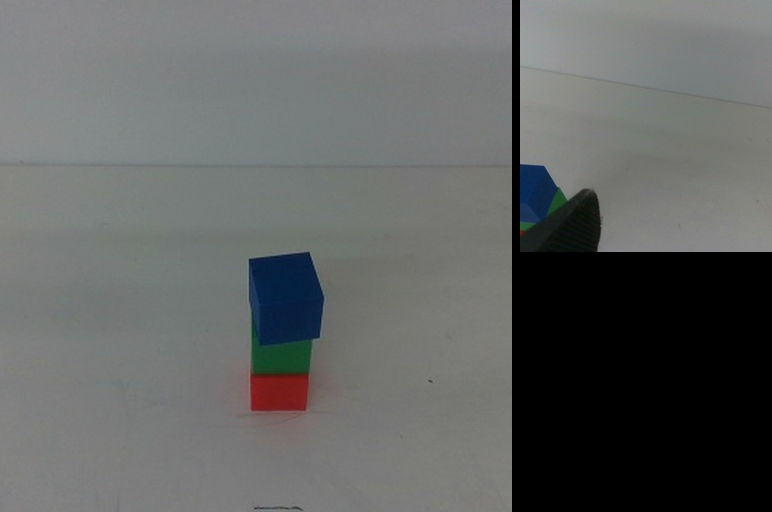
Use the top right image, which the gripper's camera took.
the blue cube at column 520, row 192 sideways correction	0.191 m to the left
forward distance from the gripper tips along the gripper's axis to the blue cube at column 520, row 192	0.219 m
